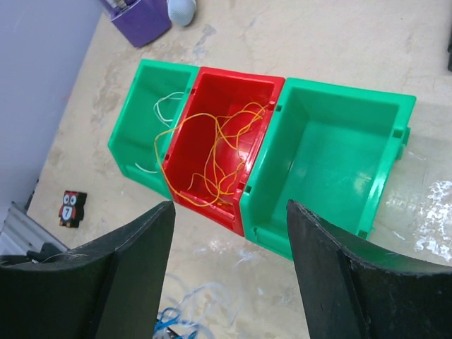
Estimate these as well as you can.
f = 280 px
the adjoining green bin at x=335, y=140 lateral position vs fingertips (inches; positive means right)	+4.9
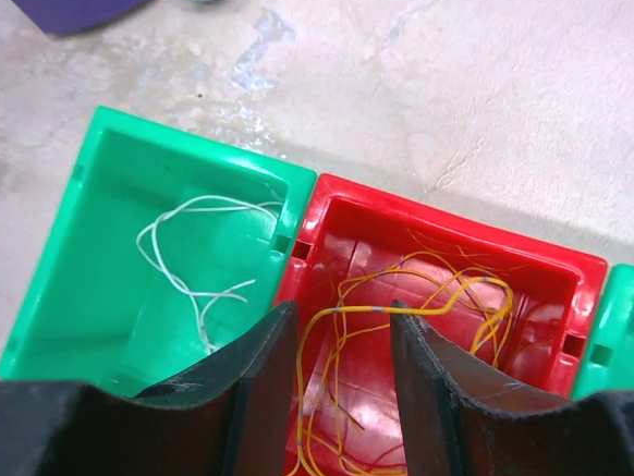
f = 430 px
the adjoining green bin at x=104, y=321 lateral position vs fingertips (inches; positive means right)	-5.5
